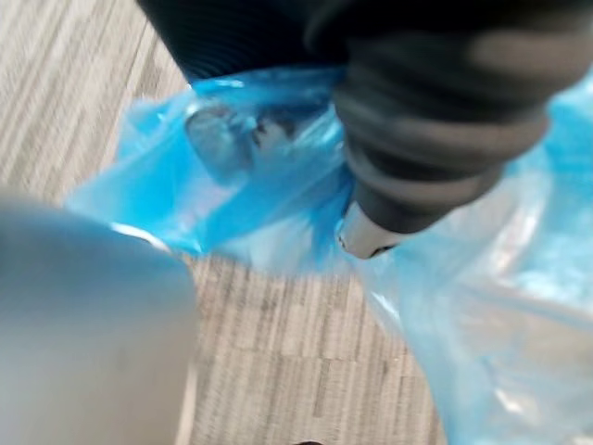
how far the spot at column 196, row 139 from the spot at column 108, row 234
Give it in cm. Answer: Somewhere around 13 cm.
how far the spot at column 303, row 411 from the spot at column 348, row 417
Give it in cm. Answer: Somewhere around 13 cm.
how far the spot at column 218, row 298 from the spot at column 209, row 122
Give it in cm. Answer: Somewhere around 53 cm.
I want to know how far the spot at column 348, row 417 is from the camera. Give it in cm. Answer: The depth is 67 cm.
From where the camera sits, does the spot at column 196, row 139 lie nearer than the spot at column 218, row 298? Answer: yes
